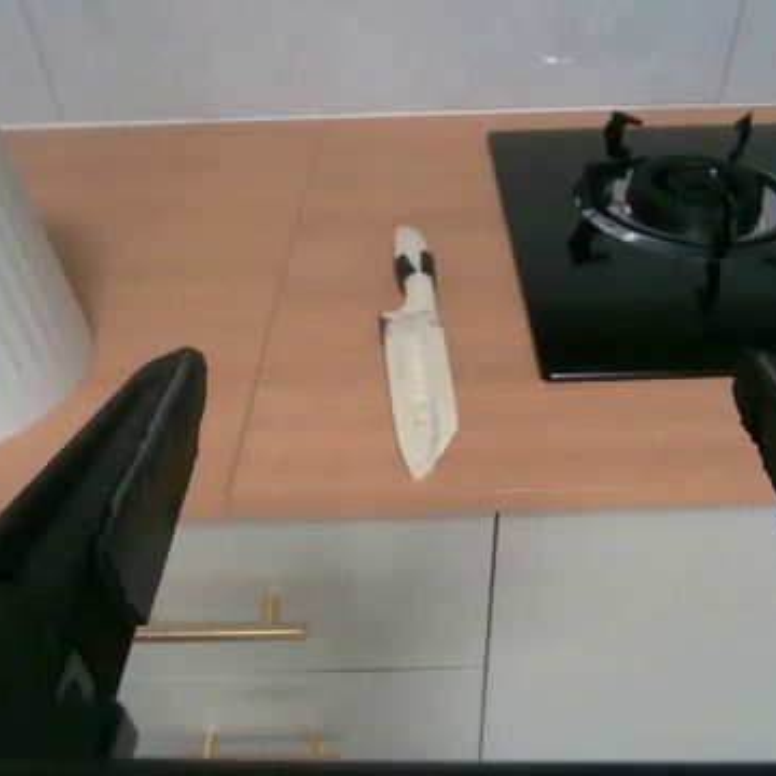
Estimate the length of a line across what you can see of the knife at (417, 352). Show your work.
True size ≈ 4.2 cm
Edges: (385, 357), (447, 348)
Apparent size = √((447 - 385)² + (357 - 348)²) = 63 px
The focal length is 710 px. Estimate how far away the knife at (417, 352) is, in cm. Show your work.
Depth = focal length × true size / apparent size = 710 × 4.2 / 63 = 47.3 cm
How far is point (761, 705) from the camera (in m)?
0.676
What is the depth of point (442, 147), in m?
0.757
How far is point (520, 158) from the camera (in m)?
0.724
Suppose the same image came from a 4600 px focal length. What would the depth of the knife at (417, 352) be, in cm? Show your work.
Depth = focal length × true size / apparent size = 4600 × 4.2 / 63 = 306.7 cm
